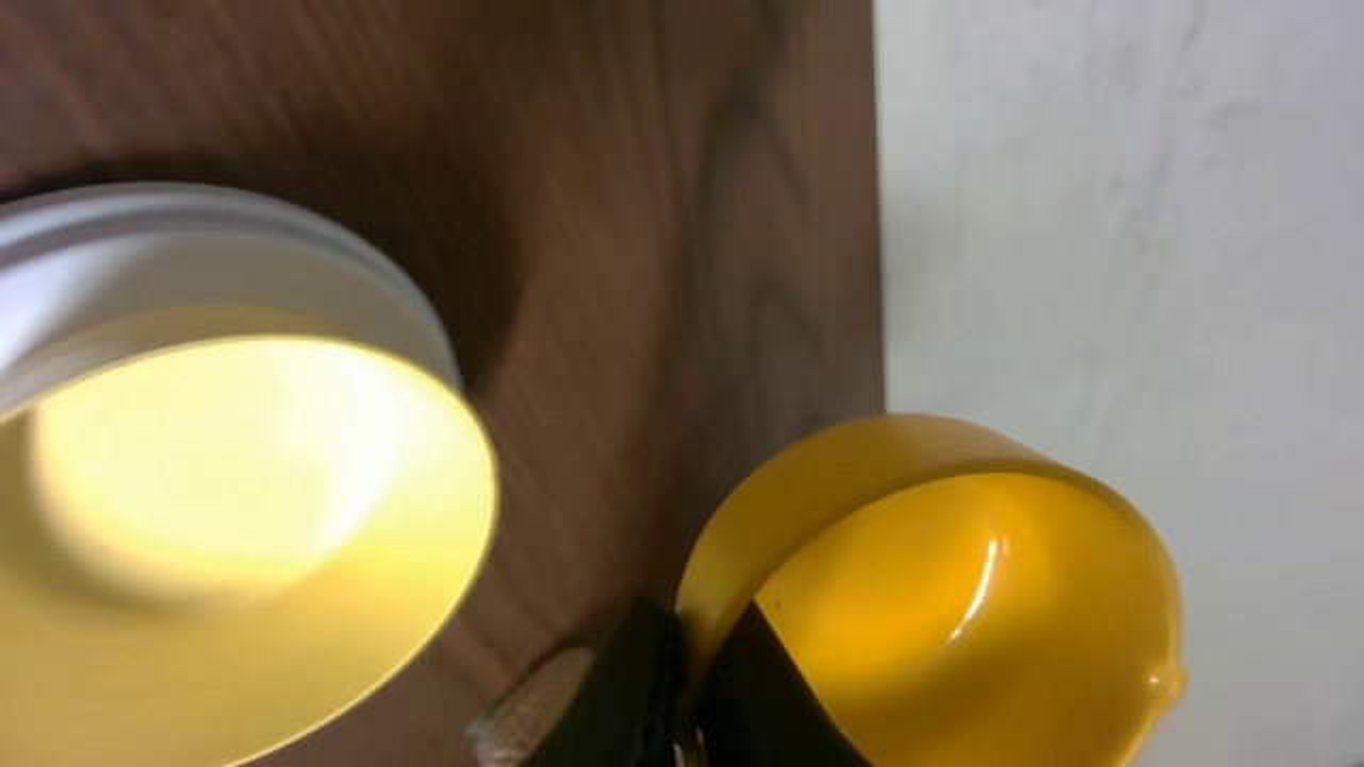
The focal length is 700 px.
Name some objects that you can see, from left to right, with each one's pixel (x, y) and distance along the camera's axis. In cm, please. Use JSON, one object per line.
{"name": "yellow bowl", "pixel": [248, 476], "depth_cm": 18.7}
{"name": "light brown object", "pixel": [514, 727], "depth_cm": 36.6}
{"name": "yellow bowl", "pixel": [947, 591], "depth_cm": 11.8}

